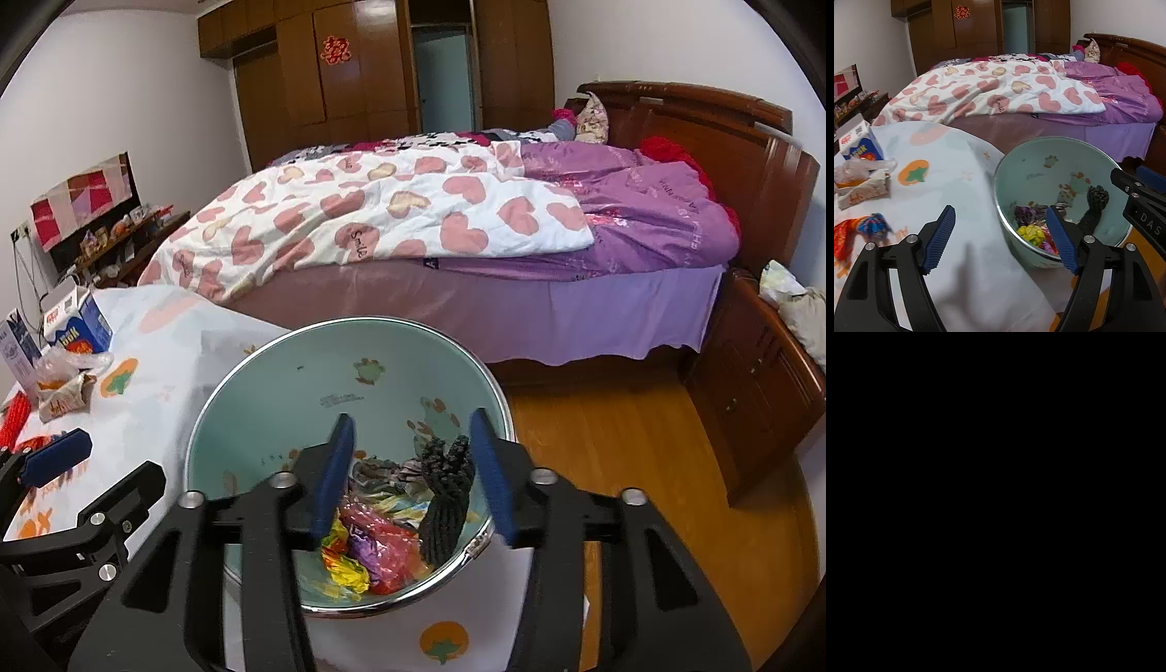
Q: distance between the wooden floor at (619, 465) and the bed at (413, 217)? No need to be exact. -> approximately 87 centimetres
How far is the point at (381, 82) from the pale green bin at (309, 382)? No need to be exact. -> approximately 322 centimetres
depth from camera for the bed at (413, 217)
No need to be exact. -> approximately 71 centimetres
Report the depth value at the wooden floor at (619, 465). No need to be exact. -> approximately 70 centimetres
